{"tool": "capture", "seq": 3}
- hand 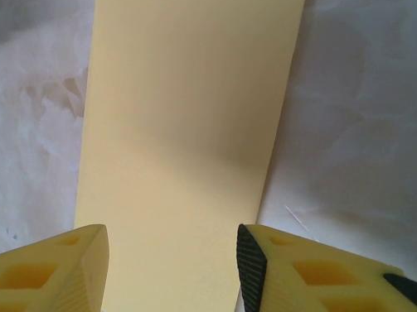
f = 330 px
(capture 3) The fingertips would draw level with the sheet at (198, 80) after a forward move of 5.0 cm.
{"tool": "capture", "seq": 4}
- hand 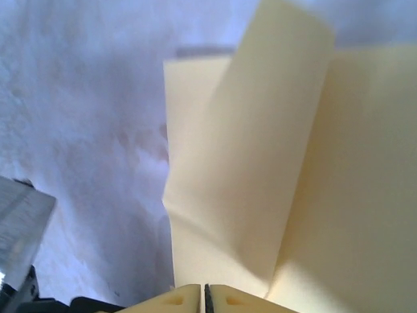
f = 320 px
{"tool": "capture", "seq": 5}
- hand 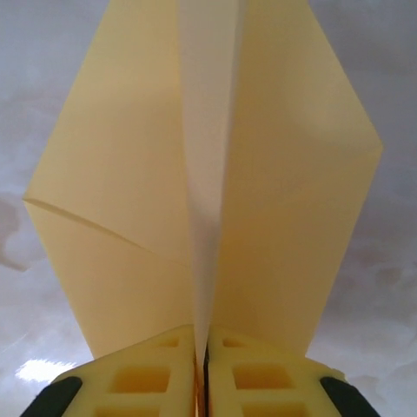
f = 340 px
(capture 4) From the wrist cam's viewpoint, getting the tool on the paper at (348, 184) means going up.
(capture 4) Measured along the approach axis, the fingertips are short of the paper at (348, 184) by 0.6 cm.
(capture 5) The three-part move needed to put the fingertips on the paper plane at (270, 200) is 2.1 cm right, 3.1 cm up and 2.6 cm forward.
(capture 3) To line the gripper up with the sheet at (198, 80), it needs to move 0.9 cm right.
